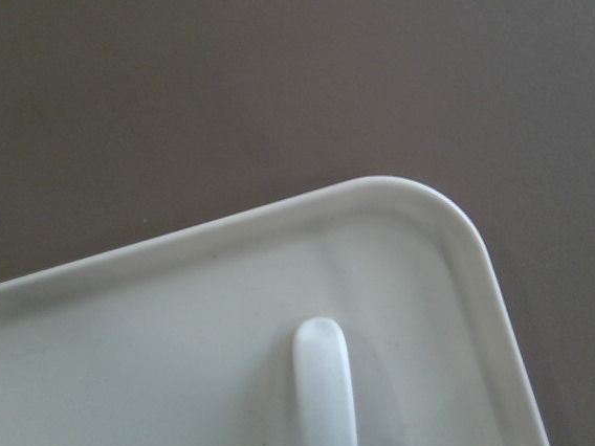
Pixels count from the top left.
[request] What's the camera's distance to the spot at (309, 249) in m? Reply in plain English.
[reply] It's roughly 0.162 m from the lens.
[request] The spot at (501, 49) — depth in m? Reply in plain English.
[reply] That's 0.170 m.
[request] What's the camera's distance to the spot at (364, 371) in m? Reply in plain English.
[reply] I'd say 0.157 m.
